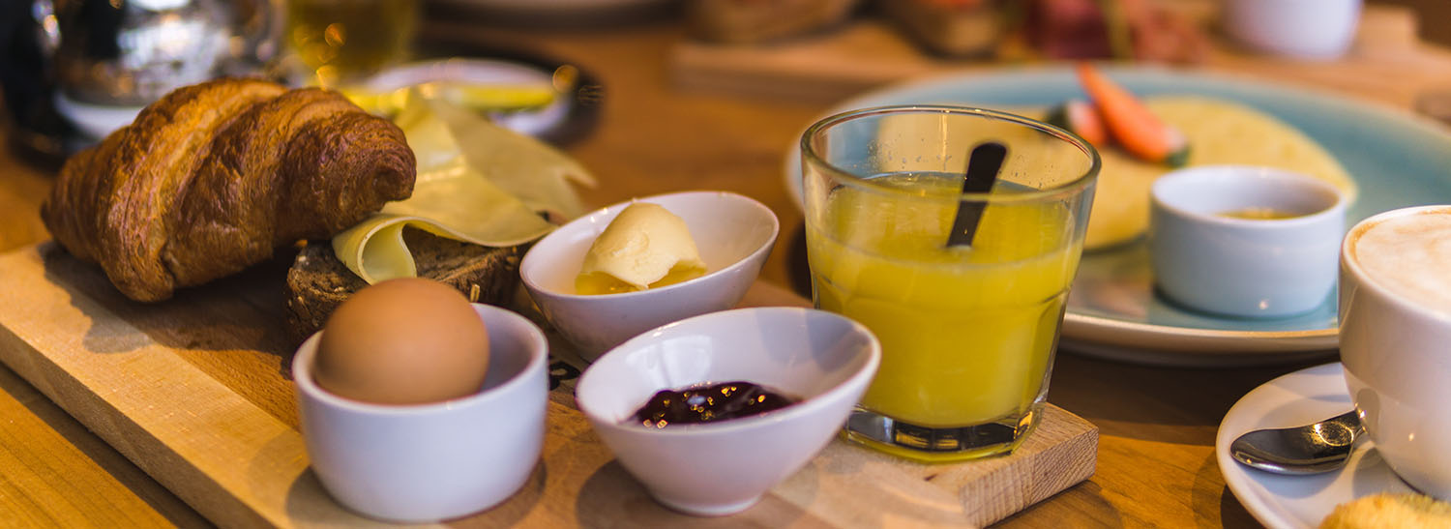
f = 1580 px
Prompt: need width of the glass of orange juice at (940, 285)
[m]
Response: Around 0.070 m, I'd say.

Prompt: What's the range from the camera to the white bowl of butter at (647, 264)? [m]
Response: Around 0.441 m.

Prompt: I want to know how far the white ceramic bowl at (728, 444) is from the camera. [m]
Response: That's 0.369 m.

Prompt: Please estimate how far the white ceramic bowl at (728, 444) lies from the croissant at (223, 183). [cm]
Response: My estimate is 18.8 cm.

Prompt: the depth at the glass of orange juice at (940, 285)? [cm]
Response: About 39.7 cm from the camera.

